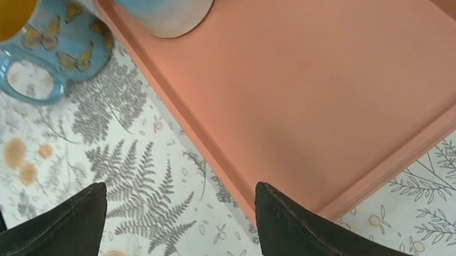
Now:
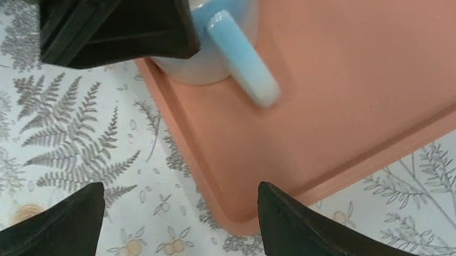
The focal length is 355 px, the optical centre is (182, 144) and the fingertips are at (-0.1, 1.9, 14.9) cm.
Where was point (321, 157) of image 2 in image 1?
[345, 170]
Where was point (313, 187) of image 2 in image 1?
[340, 195]
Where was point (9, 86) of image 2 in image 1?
[82, 158]
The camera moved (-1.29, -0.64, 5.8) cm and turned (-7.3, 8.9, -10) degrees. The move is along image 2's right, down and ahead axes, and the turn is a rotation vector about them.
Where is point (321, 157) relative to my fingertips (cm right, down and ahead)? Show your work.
In image 1: (345, 170)
Lens distortion: small
Without the rotation = (345, 170) rotated by (7.3, -8.9, 10) degrees = (279, 146)
Parallax in x = 279 − 321 = -42 px
Pixels from centre = 279 − 182 = 97 px
Depth = (focal length × move right − pixels from centre × move ahead) ÷ parallax = (355 × (-1.29) − 97 × 5.8) ÷ (-42) = (-457.95 − 562.6) ÷ (-42) = -1020.55 ÷ (-42) = 24.3 cm
Right of the camera = (x − centre x) × depth ÷ focal length = (321 − 182) × 24.3 ÷ 355 = 9.5 cm
Down from the camera = (y − centre y) × depth ÷ focal length = (157 − 144) × 24.3 ÷ 355 = 0.9 cm
From the fingertips = (right, down, depth) − fingertips = (9.5, 0.9, 24.3) − (-0.1, 1.9, 14.9) = (9.6, -1.0, 9.4) cm
If I closed now, would that point be between the fingertips? no
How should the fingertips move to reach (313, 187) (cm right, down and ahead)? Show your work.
In image 1: (340, 195)
Lens distortion: small
Without the rotation = (340, 195) rotated by (7.3, -8.9, 10) degrees = (270, 168)
Parallax in x = 270 − 313 = -43 px
Pixels from centre = 270 − 182 = 88 px
Depth = (focal length × move right − pixels from centre × move ahead) ÷ parallax = (355 × (-1.29) − 88 × 5.8) ÷ (-43) = (-457.95 − 510.4) ÷ (-43) = -968.35 ÷ (-43) = 22.5 cm
Right of the camera = (x − centre x) × depth ÷ focal length = (313 − 182) × 22.5 ÷ 355 = 8.3 cm
Down from the camera = (y − centre y) × depth ÷ focal length = (187 − 144) × 22.5 ÷ 355 = 2.7 cm
From the fingertips = (right, down, depth) − fingertips = (8.3, 2.7, 22.5) − (-0.1, 1.9, 14.9) = (8.4, 0.8, 7.6) cm
If I closed now, would that point be between the fingertips? no
